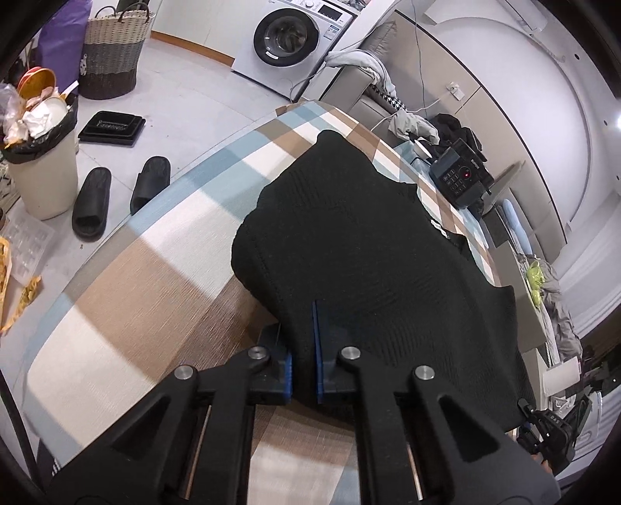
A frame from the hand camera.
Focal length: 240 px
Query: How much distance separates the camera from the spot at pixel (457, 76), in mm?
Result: 1709 millimetres
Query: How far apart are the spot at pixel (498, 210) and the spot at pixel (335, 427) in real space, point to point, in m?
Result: 3.411 metres
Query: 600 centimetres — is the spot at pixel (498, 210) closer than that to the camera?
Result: Yes
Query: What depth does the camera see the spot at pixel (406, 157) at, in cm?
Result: 130.5 centimetres
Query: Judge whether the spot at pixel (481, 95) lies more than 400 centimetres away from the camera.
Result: No
